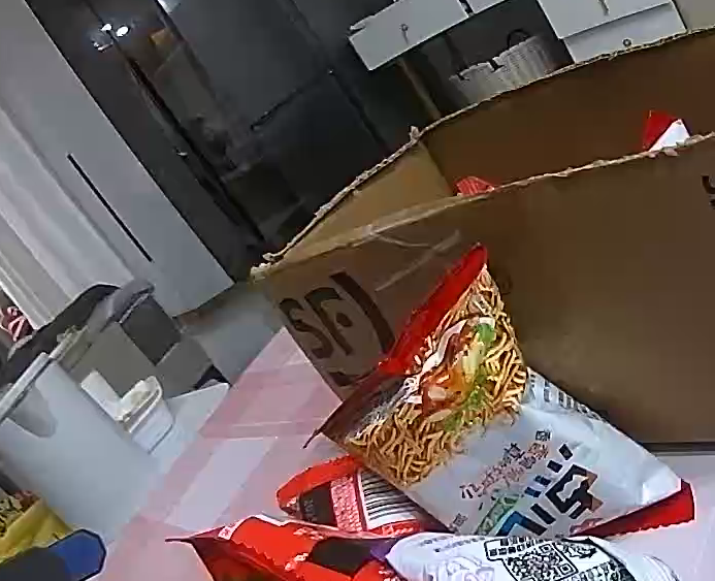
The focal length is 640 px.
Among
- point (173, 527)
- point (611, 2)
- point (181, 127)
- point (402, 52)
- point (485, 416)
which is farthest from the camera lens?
point (181, 127)

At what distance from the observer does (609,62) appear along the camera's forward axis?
302 millimetres

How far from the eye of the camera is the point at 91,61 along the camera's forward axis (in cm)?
333.6

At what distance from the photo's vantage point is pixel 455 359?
0.18 metres

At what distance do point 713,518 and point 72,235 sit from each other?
4193 millimetres

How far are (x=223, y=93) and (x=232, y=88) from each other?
0.234 ft

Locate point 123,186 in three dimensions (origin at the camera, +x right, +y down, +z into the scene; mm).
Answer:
(-1463, -716, 3741)

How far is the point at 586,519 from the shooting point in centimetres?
18.4

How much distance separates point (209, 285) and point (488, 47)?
2280 millimetres

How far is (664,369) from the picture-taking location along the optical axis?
185mm

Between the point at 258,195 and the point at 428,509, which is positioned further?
the point at 258,195

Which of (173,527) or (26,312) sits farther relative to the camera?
(26,312)

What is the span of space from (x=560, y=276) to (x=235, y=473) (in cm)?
32.3

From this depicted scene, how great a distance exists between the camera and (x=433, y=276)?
0.721ft

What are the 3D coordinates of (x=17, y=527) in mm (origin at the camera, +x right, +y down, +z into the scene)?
(-540, 302, 823)

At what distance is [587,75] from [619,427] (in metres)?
0.20

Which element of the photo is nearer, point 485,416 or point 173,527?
point 485,416

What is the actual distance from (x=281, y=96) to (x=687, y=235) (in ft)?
9.11

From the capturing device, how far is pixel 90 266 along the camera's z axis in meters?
3.89

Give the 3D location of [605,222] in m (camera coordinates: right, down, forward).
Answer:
(0.067, -0.021, 0.168)

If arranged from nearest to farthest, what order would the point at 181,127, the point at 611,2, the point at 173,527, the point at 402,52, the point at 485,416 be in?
the point at 485,416 < the point at 173,527 < the point at 611,2 < the point at 402,52 < the point at 181,127

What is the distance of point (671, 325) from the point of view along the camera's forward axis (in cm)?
17.4

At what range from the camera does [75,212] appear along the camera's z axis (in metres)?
3.86
